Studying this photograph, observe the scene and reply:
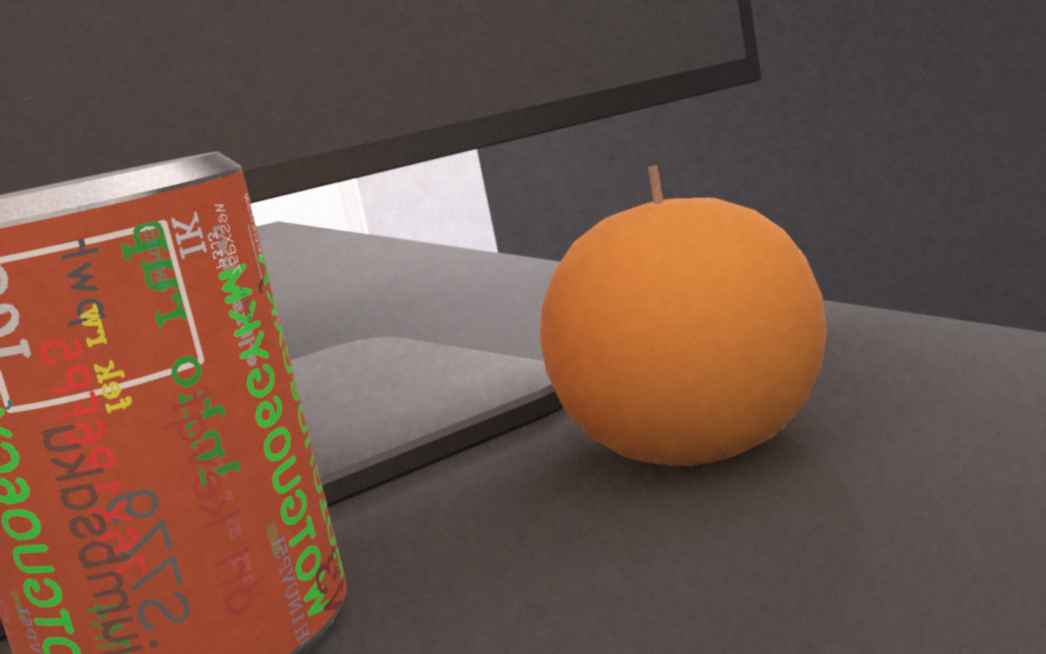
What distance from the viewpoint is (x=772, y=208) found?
36.89 inches

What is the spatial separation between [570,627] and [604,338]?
7.7cm

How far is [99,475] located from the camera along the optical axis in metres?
0.21

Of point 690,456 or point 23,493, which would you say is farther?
point 690,456

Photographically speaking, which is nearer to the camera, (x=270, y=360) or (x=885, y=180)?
(x=270, y=360)

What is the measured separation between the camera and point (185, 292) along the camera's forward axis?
0.720ft

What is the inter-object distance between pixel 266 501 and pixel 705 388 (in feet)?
0.36

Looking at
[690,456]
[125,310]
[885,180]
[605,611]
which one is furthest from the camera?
[885,180]

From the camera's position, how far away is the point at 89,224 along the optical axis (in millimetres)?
208

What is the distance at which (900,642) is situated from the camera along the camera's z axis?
20.5 cm

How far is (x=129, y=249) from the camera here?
212 millimetres

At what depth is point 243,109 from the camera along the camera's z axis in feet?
1.29

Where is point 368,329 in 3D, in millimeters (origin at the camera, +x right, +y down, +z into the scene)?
(-81, 2, 588)

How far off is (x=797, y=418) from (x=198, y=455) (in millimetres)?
182

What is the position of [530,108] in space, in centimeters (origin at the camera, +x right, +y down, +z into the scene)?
(0.3, -9.1, 46.3)

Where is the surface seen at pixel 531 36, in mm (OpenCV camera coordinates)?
(4, -120, 460)

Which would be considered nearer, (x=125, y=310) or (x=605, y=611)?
(x=125, y=310)

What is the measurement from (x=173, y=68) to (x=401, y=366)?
14.4 centimetres

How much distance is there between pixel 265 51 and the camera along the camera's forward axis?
396 mm

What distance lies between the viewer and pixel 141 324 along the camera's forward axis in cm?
21.4

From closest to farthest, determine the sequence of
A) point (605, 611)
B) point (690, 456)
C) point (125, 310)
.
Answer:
point (125, 310) → point (605, 611) → point (690, 456)

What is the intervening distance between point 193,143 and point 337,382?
0.368ft

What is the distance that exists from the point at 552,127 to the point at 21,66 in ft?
0.68
